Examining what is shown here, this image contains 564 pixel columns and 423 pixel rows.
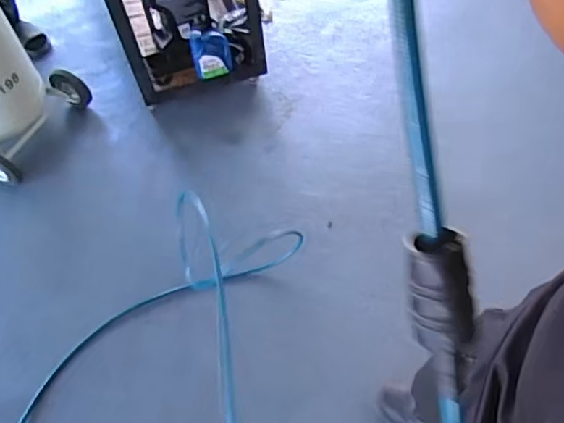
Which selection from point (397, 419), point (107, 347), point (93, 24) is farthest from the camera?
point (93, 24)

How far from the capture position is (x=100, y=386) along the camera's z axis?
134.2 cm

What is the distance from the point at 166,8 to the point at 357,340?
50.35 inches

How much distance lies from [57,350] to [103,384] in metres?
0.341

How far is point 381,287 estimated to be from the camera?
148.8 centimetres

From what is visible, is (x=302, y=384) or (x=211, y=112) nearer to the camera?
(x=302, y=384)

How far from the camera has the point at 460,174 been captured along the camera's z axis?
69.45 inches

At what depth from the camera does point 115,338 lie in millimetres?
1422

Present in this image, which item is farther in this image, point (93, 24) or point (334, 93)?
point (93, 24)

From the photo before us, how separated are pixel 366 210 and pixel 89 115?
3.379 ft

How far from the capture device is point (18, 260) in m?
1.656

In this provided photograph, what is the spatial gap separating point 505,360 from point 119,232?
150.5 cm

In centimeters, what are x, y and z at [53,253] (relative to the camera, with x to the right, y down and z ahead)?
(-70.8, 13.2, 170.7)

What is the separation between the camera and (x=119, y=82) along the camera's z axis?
6.656ft

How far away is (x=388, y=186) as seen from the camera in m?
1.702

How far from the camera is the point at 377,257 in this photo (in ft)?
5.083

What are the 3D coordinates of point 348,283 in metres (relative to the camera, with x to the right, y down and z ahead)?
(0.190, 0.204, 1.499)

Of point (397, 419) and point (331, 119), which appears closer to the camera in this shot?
point (397, 419)

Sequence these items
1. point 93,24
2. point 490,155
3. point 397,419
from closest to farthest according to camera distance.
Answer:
point 397,419 < point 490,155 < point 93,24

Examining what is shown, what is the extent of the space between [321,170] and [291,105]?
33.1 cm

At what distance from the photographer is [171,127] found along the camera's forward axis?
1832 mm

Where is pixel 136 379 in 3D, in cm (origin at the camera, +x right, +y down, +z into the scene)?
(-36.1, 42.0, 135.3)

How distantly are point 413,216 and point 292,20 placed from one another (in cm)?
104.0
